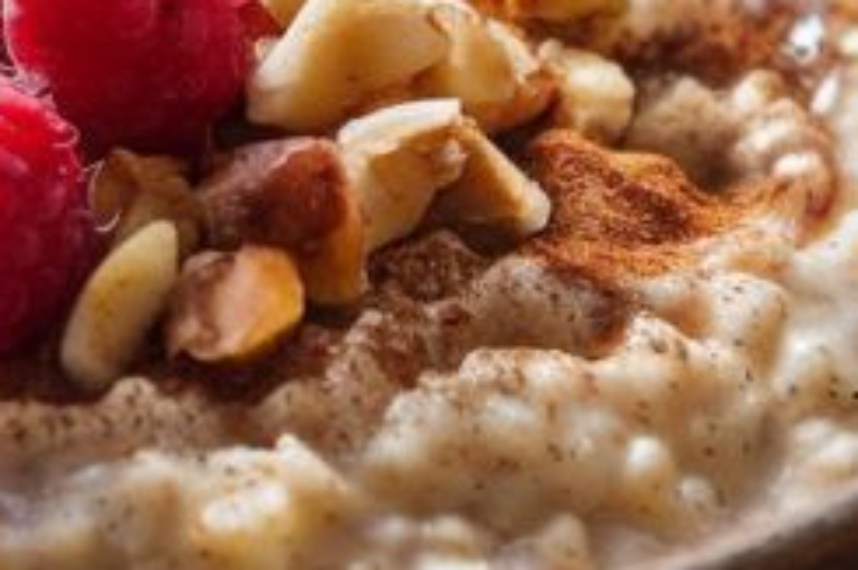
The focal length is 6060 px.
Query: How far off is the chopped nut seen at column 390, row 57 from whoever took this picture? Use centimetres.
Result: 43.9
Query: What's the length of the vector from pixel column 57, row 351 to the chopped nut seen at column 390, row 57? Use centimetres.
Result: 3.3
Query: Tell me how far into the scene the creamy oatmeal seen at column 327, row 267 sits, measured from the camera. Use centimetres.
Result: 43.1
